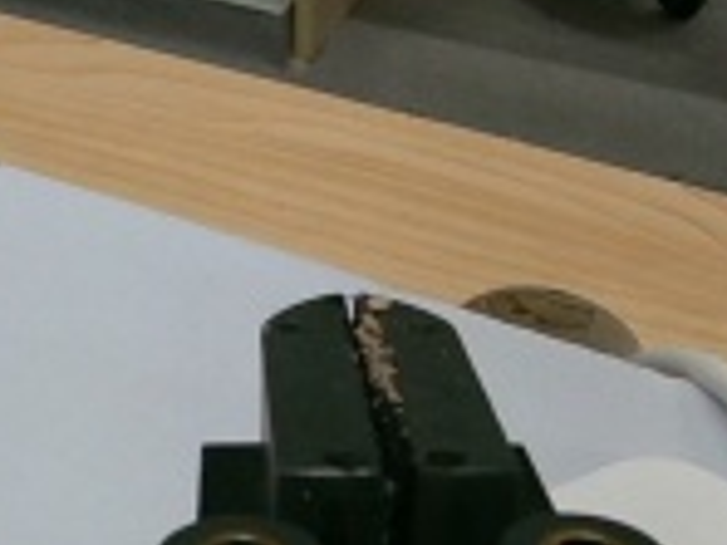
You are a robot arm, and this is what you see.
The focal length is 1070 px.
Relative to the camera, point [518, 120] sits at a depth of 147.5 centimetres.
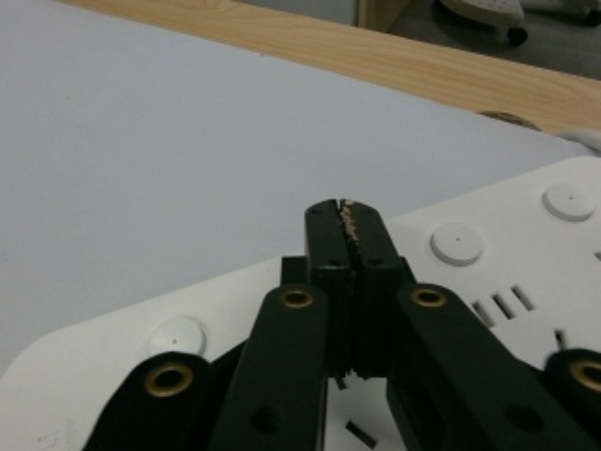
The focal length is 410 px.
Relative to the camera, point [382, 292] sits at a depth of 7.8 centimetres.
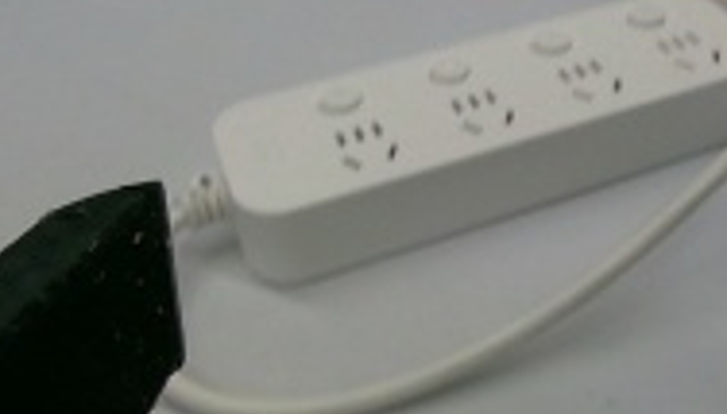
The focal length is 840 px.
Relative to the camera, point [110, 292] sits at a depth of 8.6 centimetres.
